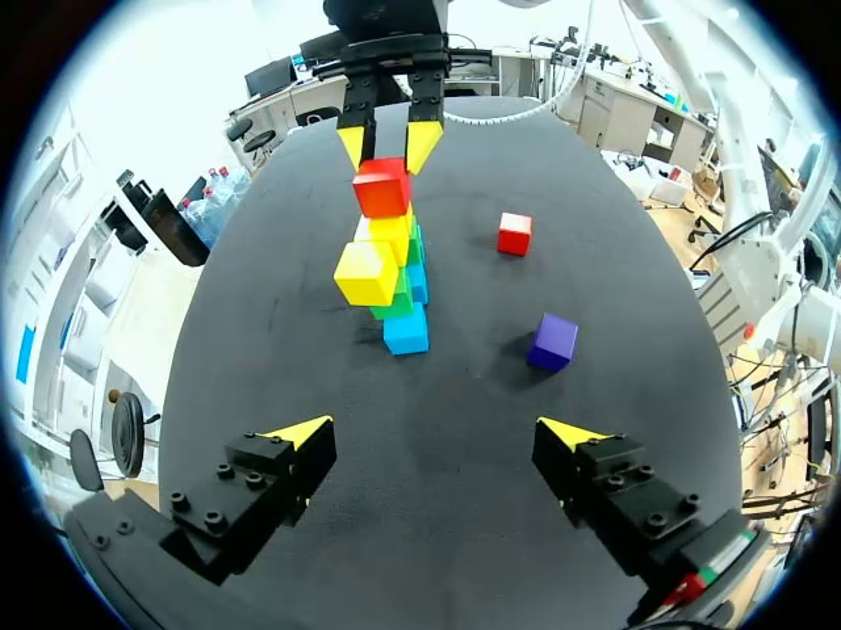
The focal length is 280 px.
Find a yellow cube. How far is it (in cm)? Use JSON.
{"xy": [365, 269], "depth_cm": 15.9}
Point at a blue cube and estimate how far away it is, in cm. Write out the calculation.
Position in the image: (404, 334)
Edge pixels: (384, 332), (426, 327)
Size in pixels = sqrt((426 - 384)^2 + (332 - 327)^2) = 42 px
Actual size: about 3.1 cm
Depth = focal length * actual size / size in pixels = 280 * 3.1 / 42 = 20.7 cm
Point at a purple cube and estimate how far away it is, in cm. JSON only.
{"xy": [553, 347], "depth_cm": 18.7}
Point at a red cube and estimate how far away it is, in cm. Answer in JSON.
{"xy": [515, 226], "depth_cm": 24.7}
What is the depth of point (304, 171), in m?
0.416
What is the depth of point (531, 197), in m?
0.315
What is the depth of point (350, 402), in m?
0.211
